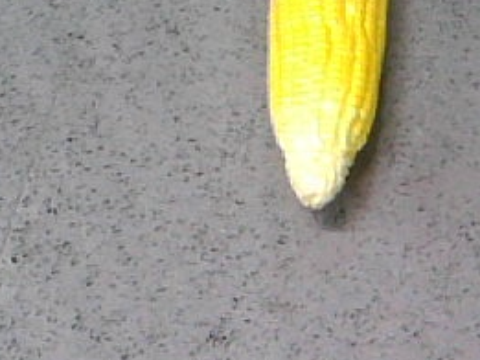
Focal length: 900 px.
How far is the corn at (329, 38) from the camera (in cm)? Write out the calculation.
Real size ≈ 4.5 cm
Edges: (270, 35), (384, 41)
Apparent size = √((384 - 270)² + (41 - 35)²) = 114 px
Distance = focal length × real size / apparent size = 900 × 4.5 / 114 = 35.5 cm
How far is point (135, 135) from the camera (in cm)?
37.1
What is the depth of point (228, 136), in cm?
37.2
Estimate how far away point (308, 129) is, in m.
0.328
